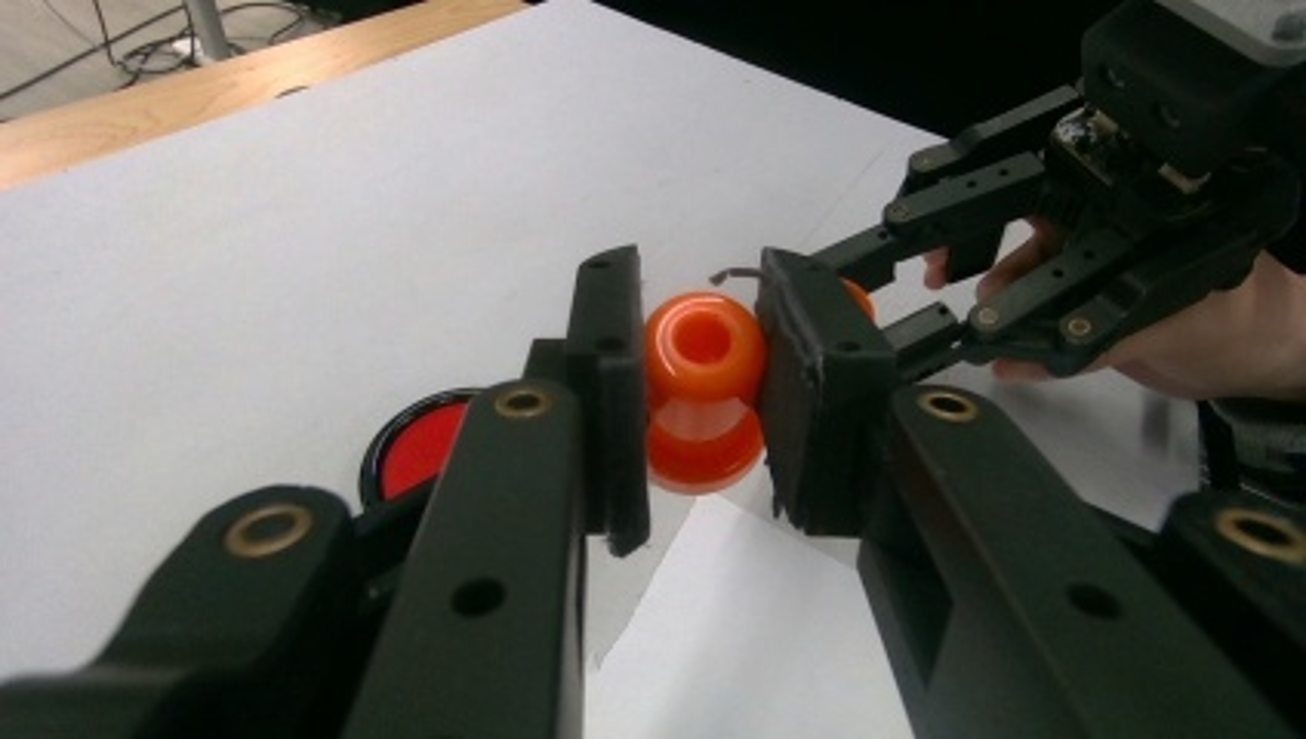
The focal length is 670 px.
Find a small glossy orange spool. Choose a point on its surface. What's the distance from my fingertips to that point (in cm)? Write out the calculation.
Where the fingertips would meet: at (682, 340), depth ≈ 10.8 cm
Small glossy orange spool: at (703, 346), depth ≈ 10.6 cm
Ahead = object depth − fingertip depth = 10.6 − 10.8 = -0.2 cm
Right of the fingertips ≈ 0.3 cm
Down from the fingertips ≈ 0.1 cm
Straight-line distance = √(ahead² + right² + down²) = √((-0.2)² + 0.3² + 0.1²) = 0.4 cm
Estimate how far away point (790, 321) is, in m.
0.093
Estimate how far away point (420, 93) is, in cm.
40.6
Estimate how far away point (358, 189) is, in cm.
33.1
